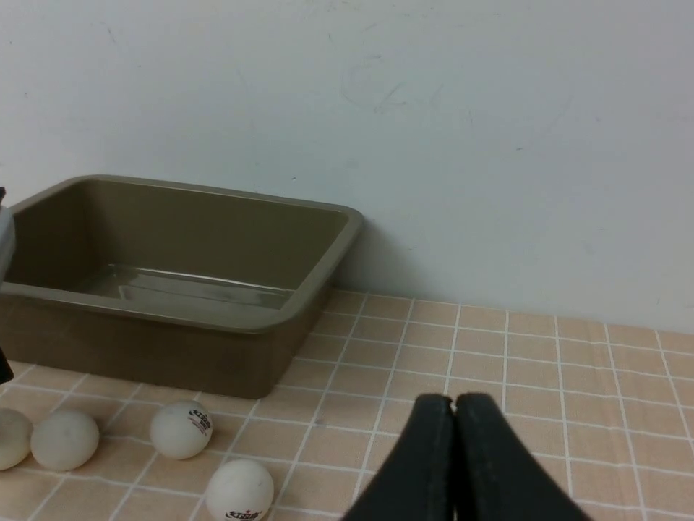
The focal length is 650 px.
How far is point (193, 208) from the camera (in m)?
0.653
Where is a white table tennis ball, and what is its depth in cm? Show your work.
Position in the image: (182, 424)
Edges: (181, 401), (181, 459)
Size in pixels = 459 - 401 = 58 px
Real size ≈ 3.8 cm
Distance = focal length · real size / size in pixels = 650 · 3.8 / 58 = 42.6 cm
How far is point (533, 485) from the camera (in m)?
0.084
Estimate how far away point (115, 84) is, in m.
0.621
